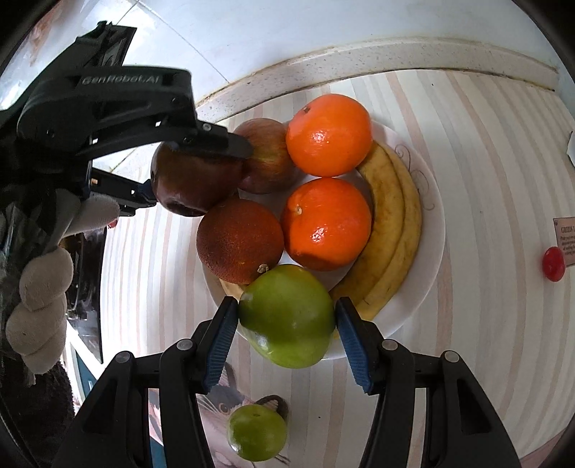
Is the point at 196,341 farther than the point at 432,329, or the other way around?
the point at 432,329

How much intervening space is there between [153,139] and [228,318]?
0.095m

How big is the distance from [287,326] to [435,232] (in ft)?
0.371

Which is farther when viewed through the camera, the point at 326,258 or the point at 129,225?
the point at 129,225

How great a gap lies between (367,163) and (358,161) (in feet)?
0.063

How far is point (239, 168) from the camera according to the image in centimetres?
14.3

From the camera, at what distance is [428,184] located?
13.1cm

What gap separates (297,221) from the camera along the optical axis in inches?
5.43

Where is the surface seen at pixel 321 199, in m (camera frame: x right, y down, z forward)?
(0.022, -0.027, 0.132)

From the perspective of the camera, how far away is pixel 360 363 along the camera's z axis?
7.2cm

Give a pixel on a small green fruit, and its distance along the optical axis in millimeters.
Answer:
[257,432], 132 millimeters

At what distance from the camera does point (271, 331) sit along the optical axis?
9.8 cm

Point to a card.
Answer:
(566, 241)

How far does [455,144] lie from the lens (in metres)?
0.148

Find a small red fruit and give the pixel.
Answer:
[553,264]

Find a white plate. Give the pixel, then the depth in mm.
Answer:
(428,252), 126 mm

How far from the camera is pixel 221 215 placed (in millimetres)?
126

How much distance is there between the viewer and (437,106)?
159 mm

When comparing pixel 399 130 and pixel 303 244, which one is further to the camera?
pixel 399 130

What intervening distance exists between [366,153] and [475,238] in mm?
115

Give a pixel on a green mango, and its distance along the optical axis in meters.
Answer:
(288, 315), 0.097 meters

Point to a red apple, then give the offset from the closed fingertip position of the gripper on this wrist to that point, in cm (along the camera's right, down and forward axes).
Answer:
(268, 158), offset (-1.4, -9.8, 2.4)

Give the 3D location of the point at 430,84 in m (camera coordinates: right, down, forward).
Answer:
(0.168, -0.185, 0.165)
